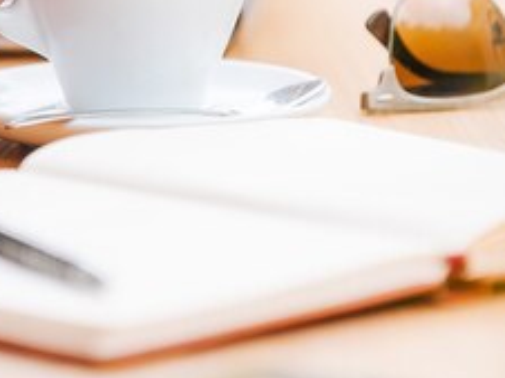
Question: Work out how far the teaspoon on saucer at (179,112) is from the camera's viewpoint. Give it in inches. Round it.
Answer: approximately 46 in

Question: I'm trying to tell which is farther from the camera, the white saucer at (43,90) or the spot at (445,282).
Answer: the white saucer at (43,90)

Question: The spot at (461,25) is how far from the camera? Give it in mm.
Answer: approximately 1239 mm

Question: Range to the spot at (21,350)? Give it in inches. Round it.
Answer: approximately 38 in

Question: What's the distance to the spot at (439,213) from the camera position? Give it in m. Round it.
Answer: approximately 1.02 m

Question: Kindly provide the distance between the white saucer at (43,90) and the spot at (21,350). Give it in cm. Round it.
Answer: approximately 28 cm

